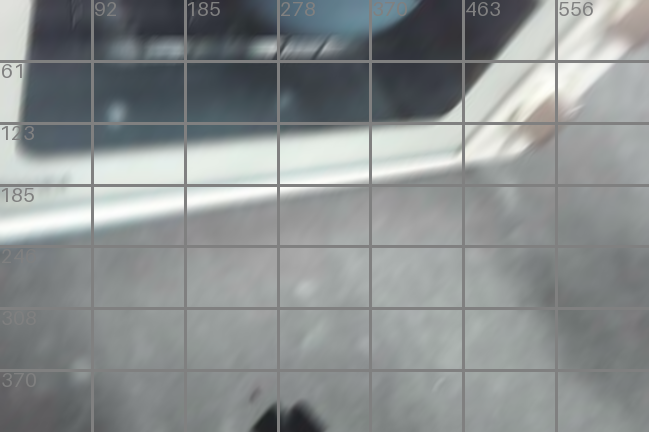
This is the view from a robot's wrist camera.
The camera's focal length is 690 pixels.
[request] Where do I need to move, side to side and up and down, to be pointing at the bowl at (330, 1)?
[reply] Right: 0.6 inches and up: 2.8 inches
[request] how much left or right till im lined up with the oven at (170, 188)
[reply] Left: 2.2 inches
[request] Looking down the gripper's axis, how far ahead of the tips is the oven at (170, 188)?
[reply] 8.1 inches
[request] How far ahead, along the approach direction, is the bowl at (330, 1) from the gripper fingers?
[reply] 7.7 inches
